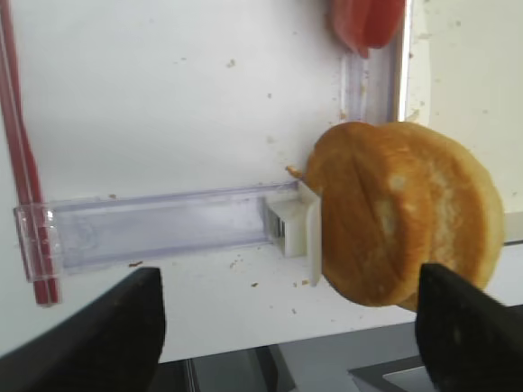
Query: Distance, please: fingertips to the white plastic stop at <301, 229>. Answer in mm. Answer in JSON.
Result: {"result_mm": 90}
